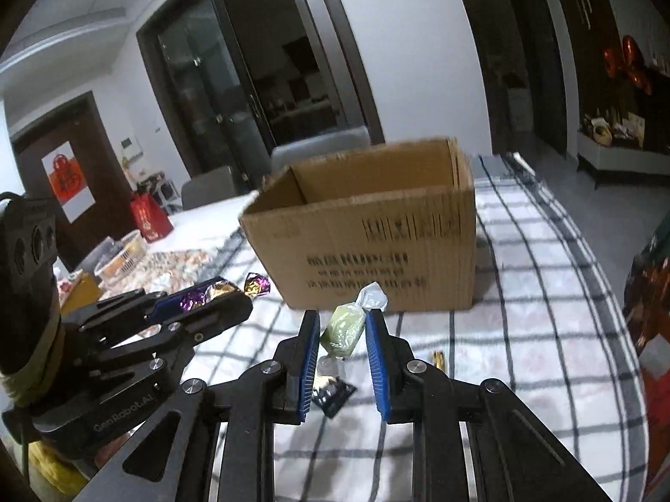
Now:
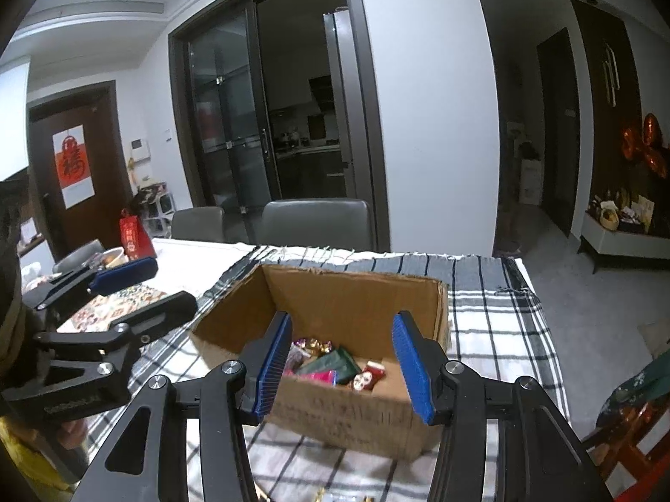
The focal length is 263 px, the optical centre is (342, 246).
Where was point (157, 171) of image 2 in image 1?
[152, 163]
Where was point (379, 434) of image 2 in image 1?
[434, 259]
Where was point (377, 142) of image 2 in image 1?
[364, 85]
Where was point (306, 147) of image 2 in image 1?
[293, 110]
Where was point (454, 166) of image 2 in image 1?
[441, 96]
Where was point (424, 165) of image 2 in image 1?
[413, 99]
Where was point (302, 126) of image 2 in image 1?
[285, 91]
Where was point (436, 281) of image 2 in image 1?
[446, 142]
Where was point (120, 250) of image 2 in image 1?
[136, 232]
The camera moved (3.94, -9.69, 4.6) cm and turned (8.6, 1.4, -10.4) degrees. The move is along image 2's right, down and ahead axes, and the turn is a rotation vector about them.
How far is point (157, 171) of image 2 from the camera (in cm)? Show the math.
Match in image 1: (152, 163)
Lens distortion: too large to triangulate
Depth by eye ~ 189.3 cm
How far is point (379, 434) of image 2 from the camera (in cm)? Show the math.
Match in image 1: (434, 259)
Lens distortion: too large to triangulate
Depth by eye ~ 17.5 cm
